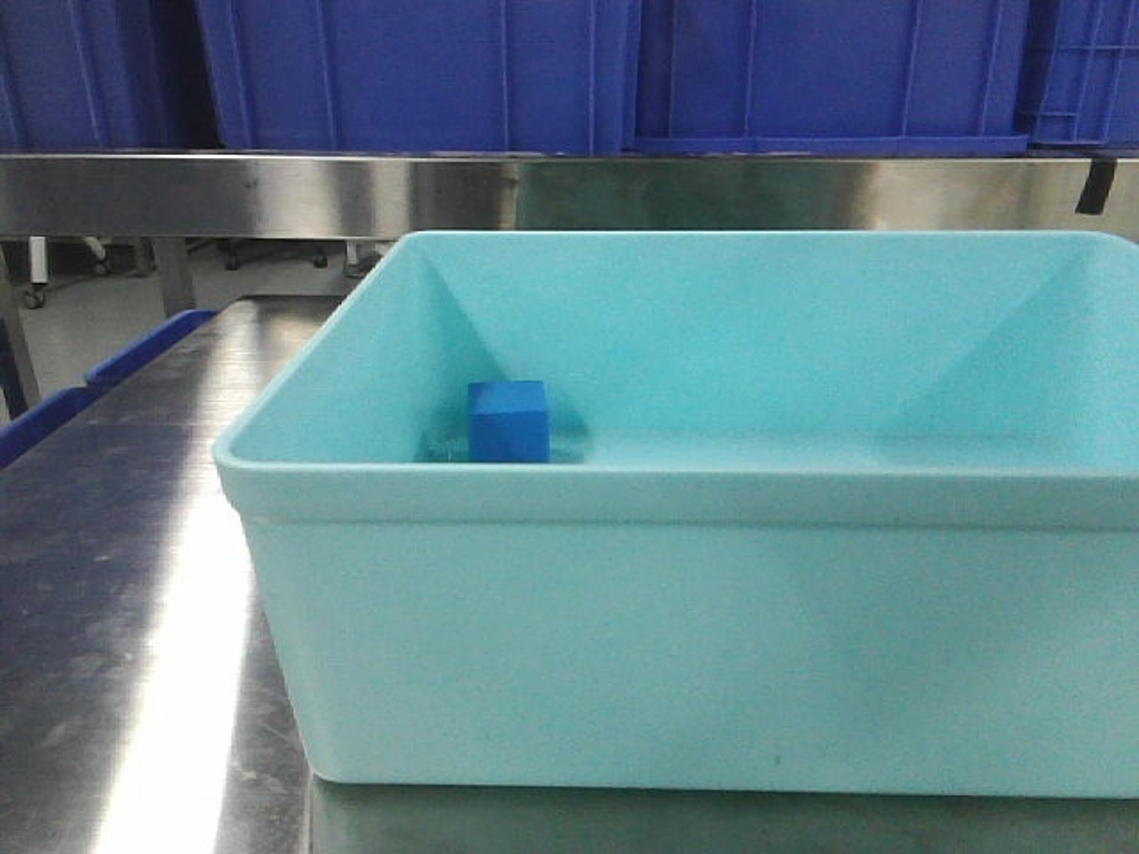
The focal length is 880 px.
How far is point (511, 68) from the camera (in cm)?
67.1
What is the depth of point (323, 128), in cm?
69.7
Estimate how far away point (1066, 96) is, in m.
0.775
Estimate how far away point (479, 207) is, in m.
0.632
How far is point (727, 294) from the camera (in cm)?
40.9
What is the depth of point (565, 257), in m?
0.410
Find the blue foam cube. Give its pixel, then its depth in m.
(511, 420), 0.377 m
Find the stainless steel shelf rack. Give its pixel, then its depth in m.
(232, 198), 0.635 m
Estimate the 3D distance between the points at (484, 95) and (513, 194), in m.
0.109
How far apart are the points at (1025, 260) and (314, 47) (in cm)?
53.5
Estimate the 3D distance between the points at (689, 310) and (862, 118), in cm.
47.0
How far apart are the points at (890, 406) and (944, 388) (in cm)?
2.6
